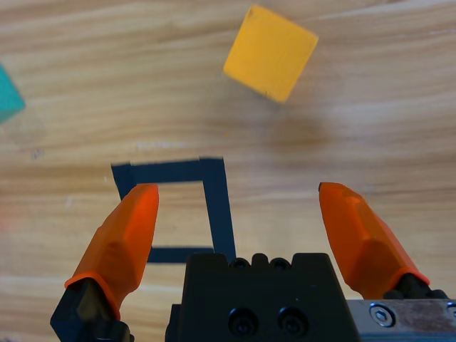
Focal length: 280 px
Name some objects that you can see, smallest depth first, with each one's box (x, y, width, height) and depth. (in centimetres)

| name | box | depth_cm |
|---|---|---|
| yellow cube | [224, 5, 94, 97] | 14.9 |
| teal cube | [0, 65, 25, 58] | 24.4 |

